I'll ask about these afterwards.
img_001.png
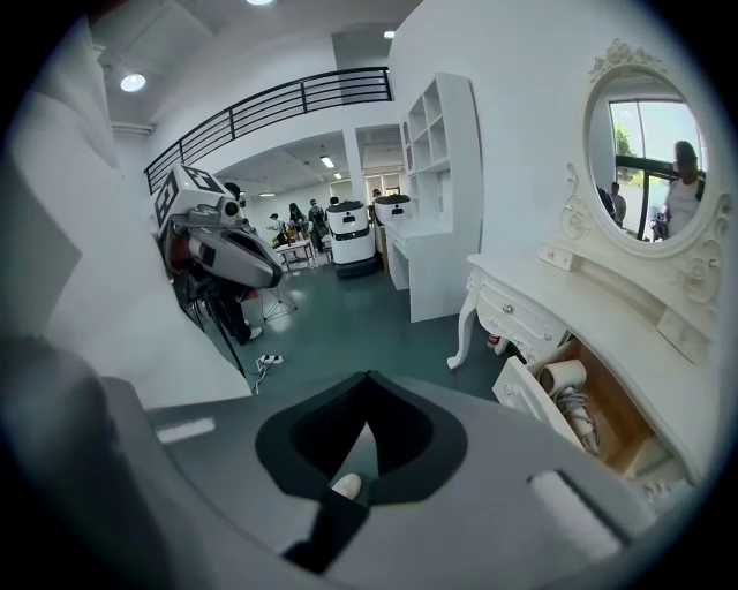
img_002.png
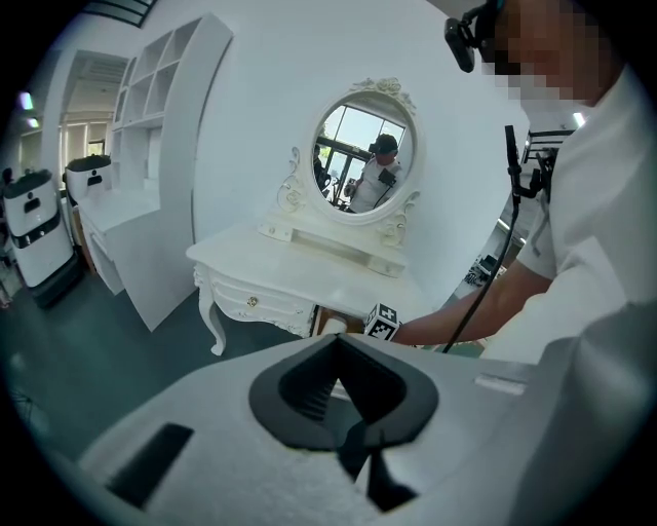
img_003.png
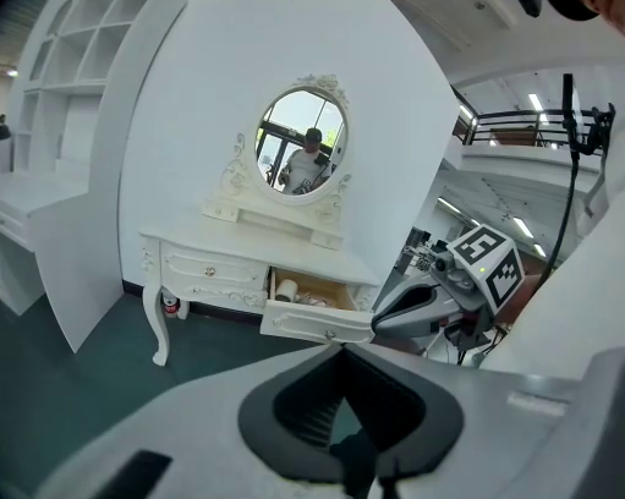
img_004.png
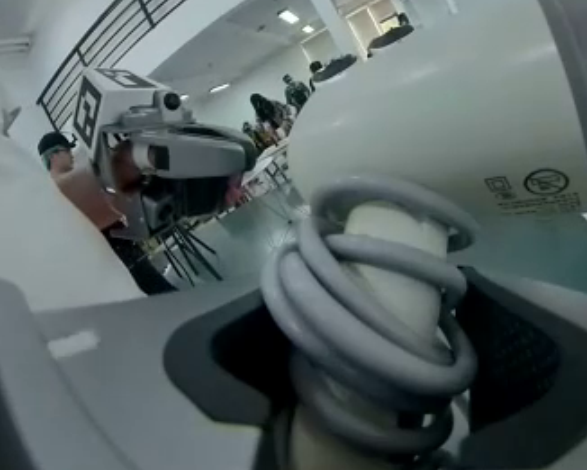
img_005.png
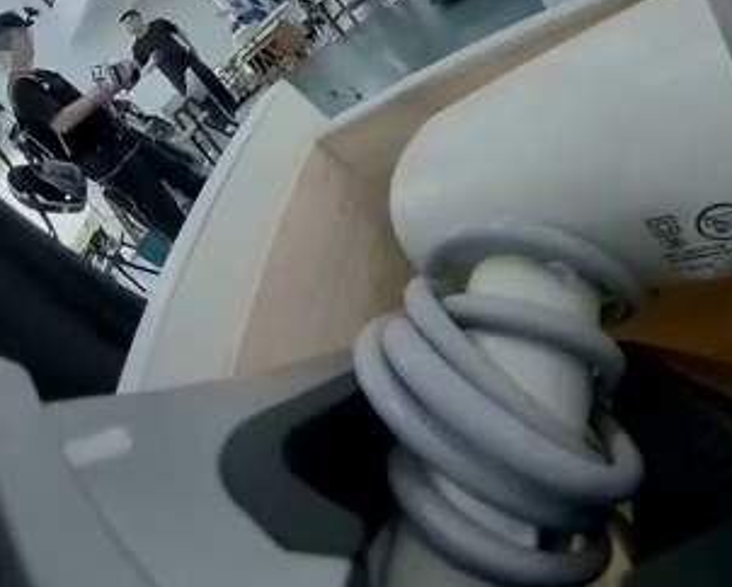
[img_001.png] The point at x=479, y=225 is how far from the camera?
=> 116.3 cm
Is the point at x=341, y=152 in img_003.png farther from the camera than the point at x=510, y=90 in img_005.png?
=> yes
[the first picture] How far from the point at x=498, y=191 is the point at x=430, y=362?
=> 125.7 cm
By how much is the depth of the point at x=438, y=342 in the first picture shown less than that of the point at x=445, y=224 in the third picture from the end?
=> 405.4 cm
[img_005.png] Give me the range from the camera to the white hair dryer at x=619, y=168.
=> 5.3 cm
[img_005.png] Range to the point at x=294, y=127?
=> 15.4 cm
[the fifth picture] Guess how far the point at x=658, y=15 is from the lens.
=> 3.9 cm
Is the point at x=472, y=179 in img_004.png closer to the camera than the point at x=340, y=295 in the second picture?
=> yes
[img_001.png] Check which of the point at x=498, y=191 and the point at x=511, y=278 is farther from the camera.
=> the point at x=498, y=191
